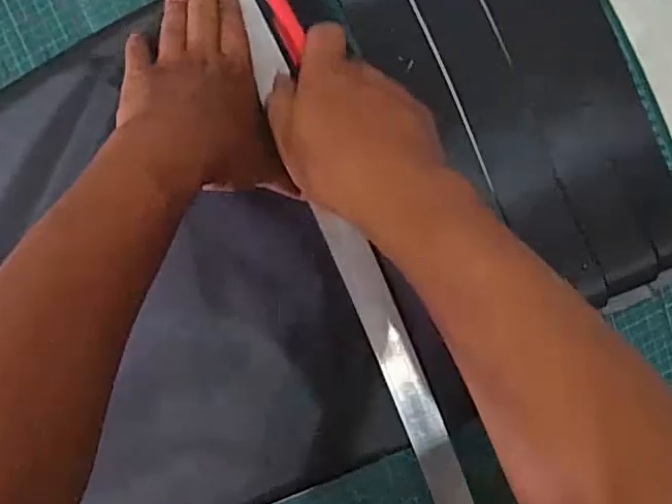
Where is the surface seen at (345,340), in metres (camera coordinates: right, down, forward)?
(0.006, 0.060, 0.429)

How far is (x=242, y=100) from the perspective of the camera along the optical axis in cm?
36.0

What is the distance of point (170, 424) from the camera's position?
0.420m

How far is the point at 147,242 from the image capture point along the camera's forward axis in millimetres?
270

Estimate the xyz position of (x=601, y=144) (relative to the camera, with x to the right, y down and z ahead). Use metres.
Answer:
(0.194, -0.085, 0.435)

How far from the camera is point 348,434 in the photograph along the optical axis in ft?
1.421

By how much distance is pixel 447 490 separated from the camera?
1.433 ft

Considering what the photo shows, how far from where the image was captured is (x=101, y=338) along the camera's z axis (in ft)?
0.792

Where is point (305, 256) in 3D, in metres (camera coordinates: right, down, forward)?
(-0.020, 0.003, 0.423)

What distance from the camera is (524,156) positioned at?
16.99 inches

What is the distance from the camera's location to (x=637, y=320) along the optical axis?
451 mm

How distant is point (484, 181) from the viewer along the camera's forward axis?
1.430 feet
